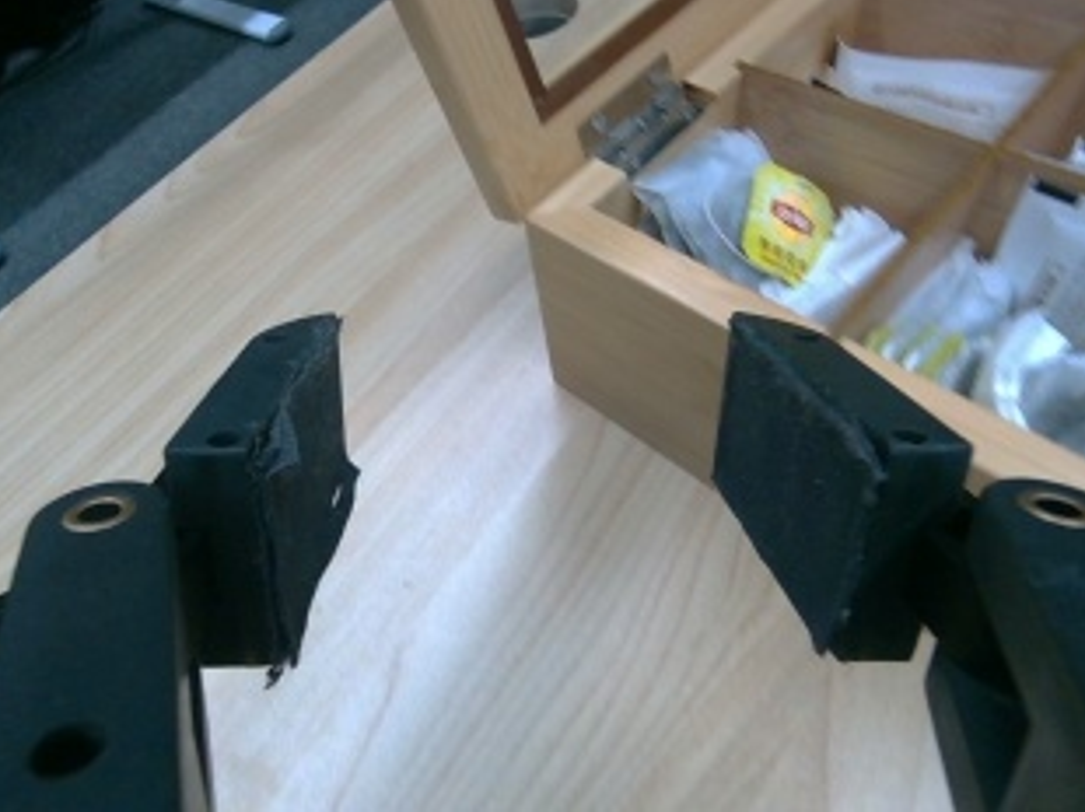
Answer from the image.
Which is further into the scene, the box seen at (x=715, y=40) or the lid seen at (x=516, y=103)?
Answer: The box.
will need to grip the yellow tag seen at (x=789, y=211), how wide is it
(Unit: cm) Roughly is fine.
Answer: 2 cm.
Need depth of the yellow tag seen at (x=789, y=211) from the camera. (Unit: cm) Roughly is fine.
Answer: 21 cm.
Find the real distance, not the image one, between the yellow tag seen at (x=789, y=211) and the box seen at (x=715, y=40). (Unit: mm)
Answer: 58 mm.
